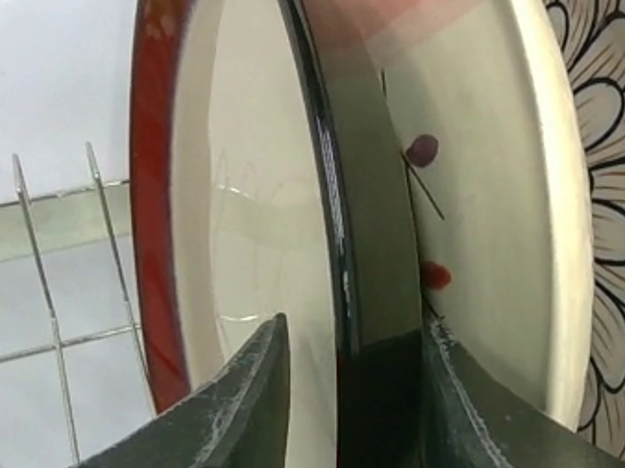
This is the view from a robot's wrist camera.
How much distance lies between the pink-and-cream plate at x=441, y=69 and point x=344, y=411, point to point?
Approx. 0.069 m.

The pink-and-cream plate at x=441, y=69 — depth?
Approx. 0.143 m.

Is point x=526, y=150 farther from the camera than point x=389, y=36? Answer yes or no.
No.

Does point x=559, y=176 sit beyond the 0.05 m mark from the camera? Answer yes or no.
Yes.

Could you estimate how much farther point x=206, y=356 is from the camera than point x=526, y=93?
Approx. 0.142 m.

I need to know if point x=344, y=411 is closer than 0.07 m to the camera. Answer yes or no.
No.

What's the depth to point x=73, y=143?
Approx. 0.329 m.

